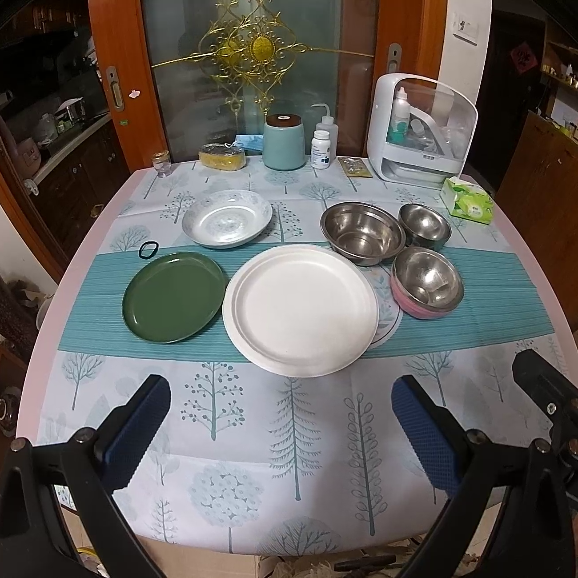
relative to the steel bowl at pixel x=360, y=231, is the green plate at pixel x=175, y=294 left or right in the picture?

Left

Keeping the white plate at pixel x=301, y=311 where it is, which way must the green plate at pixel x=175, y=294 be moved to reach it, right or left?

Right

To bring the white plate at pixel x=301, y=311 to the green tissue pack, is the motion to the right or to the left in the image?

Right

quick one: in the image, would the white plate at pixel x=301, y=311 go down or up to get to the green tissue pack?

Up

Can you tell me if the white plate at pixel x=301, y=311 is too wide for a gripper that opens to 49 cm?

No

